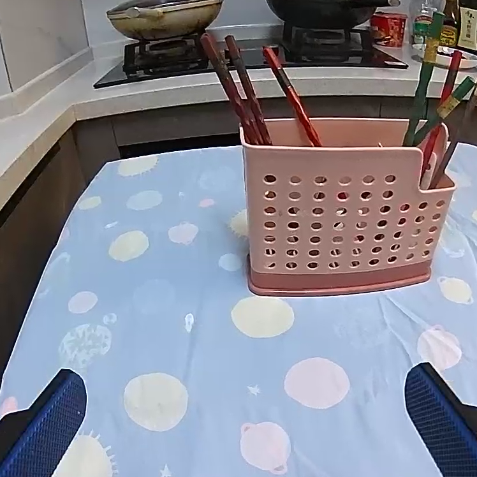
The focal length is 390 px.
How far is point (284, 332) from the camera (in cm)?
32.5
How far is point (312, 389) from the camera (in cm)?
28.0
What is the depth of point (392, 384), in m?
0.277
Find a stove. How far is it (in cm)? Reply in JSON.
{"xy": [299, 48], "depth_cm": 94.0}
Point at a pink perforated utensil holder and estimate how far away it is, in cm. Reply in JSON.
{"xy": [342, 217], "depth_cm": 30.9}
